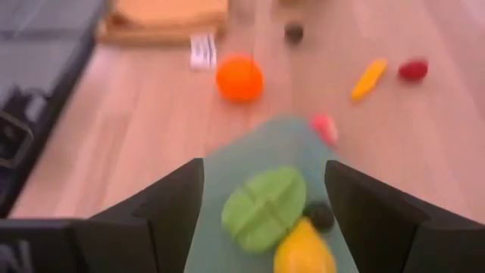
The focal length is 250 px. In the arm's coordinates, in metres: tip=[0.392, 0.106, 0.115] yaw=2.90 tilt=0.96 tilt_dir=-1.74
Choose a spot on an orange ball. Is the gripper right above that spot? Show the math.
Orange ball: pixel (239, 75)
Spot straight below the gripper: (268, 221)
Error right in the picture ~ -0.020 m
Error up in the picture ~ 0.154 m
Picture right, in the arm's axes = (cos(yaw), sin(yaw)) = (cos(2.90), sin(2.90)) = (-0.971, 0.239)
Picture up, in the arm's axes = (-sin(yaw), cos(yaw)) = (-0.239, -0.971)
Move = error right * picture right + error up * picture up = -0.020 * (-0.971, 0.239) + 0.154 * (-0.239, -0.971) = (-0.017, -0.154) m
Goal = tip + move = (0.392, 0.106) + (-0.017, -0.154) = (0.375, -0.048) m
Length of the move = sqrt((-0.017)**2 + (-0.154)**2) = 0.155 m
Lined up (within 0.02 m)? 0.155 >= 0.02, so no
